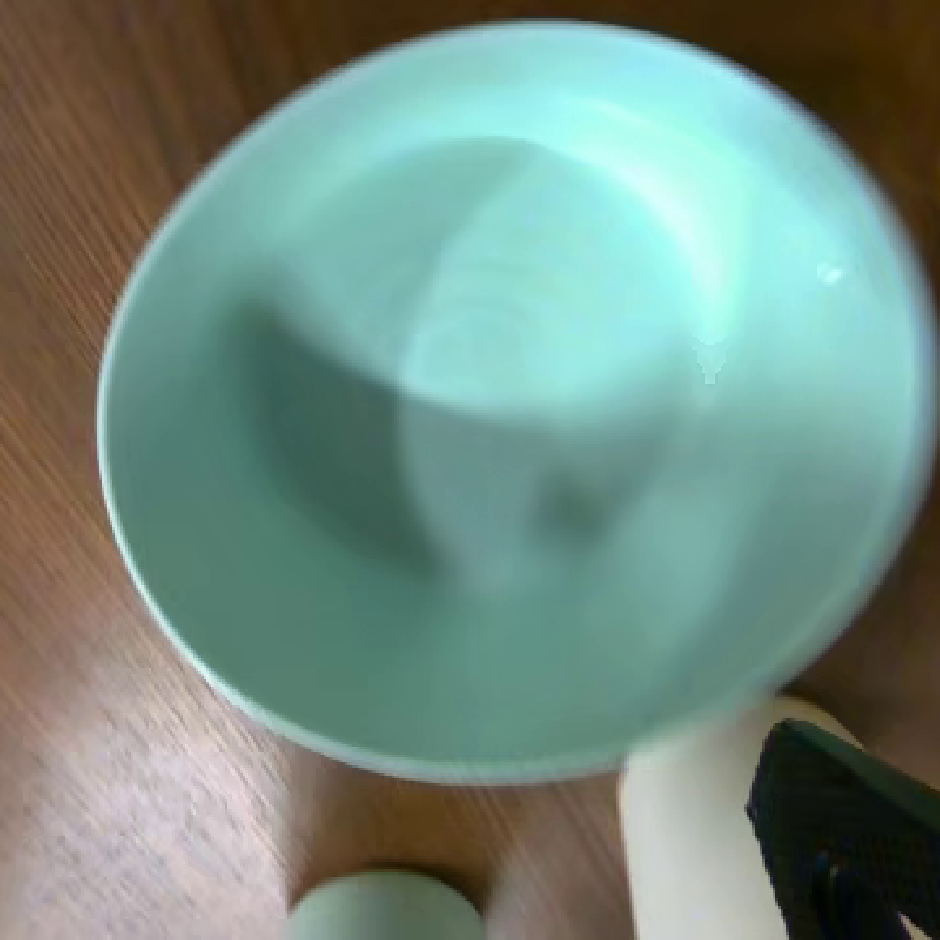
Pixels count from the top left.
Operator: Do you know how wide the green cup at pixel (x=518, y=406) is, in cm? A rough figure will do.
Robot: 12 cm
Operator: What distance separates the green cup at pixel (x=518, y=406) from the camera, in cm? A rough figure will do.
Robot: 17 cm
